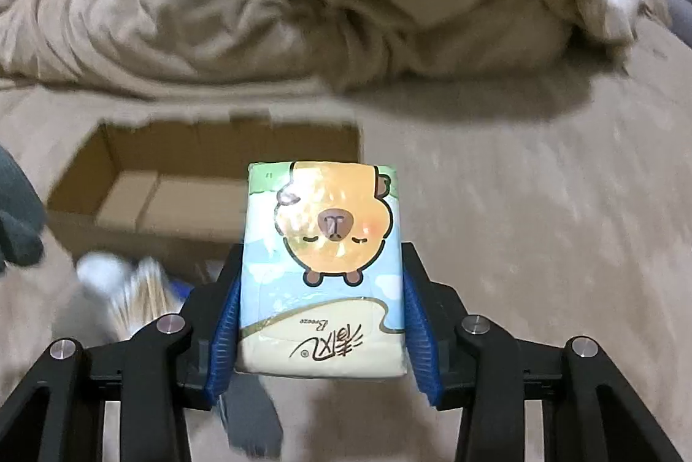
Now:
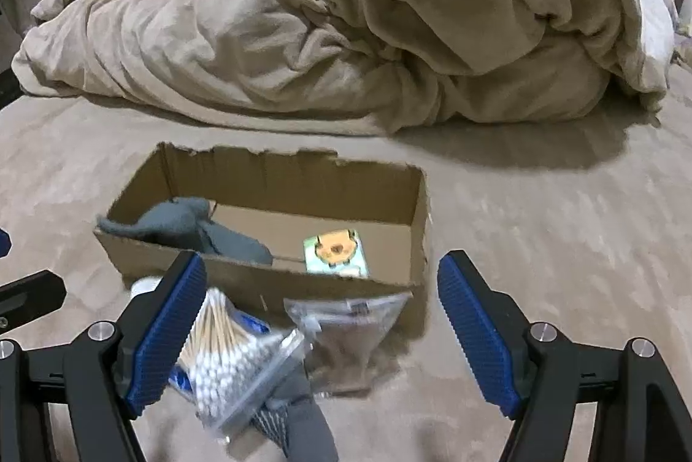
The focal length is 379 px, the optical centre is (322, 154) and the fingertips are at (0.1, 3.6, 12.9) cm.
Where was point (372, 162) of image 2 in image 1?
[306, 123]
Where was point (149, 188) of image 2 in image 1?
[93, 167]
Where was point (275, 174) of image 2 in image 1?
[212, 143]
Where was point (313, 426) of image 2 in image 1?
[253, 400]
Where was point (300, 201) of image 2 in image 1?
[240, 167]
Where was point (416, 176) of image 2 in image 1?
[353, 134]
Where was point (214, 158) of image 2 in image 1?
[152, 132]
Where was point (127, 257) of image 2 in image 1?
[72, 237]
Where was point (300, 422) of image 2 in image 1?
[238, 397]
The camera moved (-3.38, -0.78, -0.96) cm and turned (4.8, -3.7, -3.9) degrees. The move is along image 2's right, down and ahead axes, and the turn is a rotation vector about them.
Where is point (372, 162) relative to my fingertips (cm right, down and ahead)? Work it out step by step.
In image 1: (306, 123)
Lens distortion: small
Without the rotation = (306, 123) rotated by (-4.8, 3.7, 3.9) degrees = (332, 155)
Shift in x = 332 − 372 = -40 px
Pixels from centre = 332 − 322 = 10 px
Depth = (focal length × move right − pixels from centre × move ahead) ÷ shift = (379 × (-3.38) − 10 × (-0.96)) ÷ (-40) = (-1281.02 − (-9.6)) ÷ (-40) = -1271.42 ÷ (-40) = 31.8 cm
Right of the camera = (x − centre x) × depth ÷ focal length = (372 − 322) × 31.8 ÷ 379 = 4.2 cm
Down from the camera = (y − centre y) × depth ÷ focal length = (162 − 154) × 31.8 ÷ 379 = 0.7 cm
From the fingertips = (right, down, depth) − fingertips = (4.2, 0.7, 31.8) − (0.1, 3.6, 12.9) = (4.1, -2.9, 18.9) cm
Between the fingers? no
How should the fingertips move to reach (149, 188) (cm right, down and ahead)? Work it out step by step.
In image 1: (93, 167)
Lens distortion: too large to triangulate
Estimated depth ≈ 33.5 cm
Right of the camera ≈ -16.6 cm
Down from the camera ≈ 3.3 cm
From the fingertips = (right, down, depth) − fingertips = (-16.6, 3.3, 33.5) − (0.1, 3.6, 12.9) = (-16.7, -0.3, 20.6) cm
Between the fingers? no
